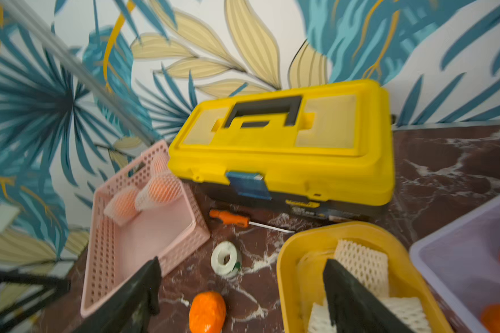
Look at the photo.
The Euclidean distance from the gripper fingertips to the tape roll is 30 cm.
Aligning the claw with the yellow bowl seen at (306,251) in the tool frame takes 11 cm right and 18 cm down.
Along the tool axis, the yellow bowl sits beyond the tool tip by 16 cm.
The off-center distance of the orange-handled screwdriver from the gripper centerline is 2 cm left.
